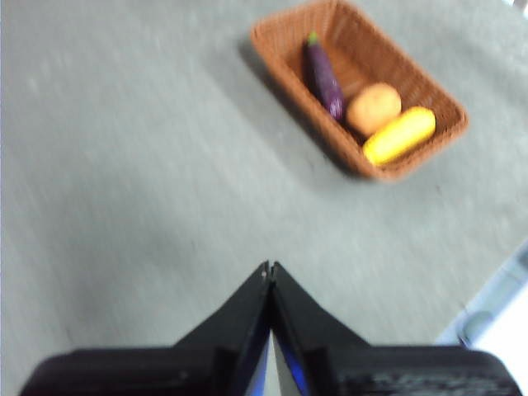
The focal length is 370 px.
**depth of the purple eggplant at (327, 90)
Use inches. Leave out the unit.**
20.5

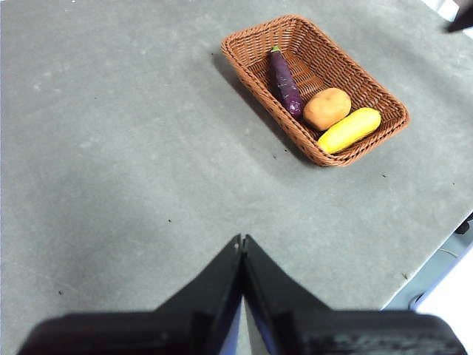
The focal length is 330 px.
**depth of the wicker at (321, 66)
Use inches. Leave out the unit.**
24.5

